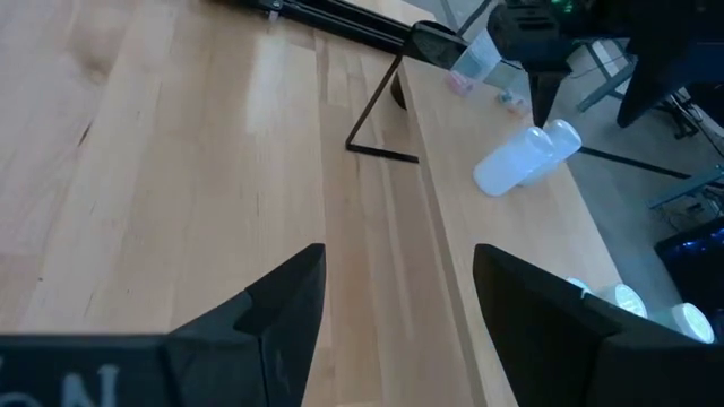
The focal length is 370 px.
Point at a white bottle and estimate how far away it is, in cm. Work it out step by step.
Pixel: (526, 158)
Edge pixels: (480, 188), (546, 134)
Size in pixels = √((546 − 480)² + (188 − 134)²) = 85 px
Actual size ≈ 6.7 cm
Depth = focal length × actual size ÷ size in pixels = 370 × 6.7 ÷ 85 = 29.2 cm
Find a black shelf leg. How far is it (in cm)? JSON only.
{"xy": [369, 107], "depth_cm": 43.2}
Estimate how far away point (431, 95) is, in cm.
36.4
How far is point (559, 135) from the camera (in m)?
0.31
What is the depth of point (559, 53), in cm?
25.5
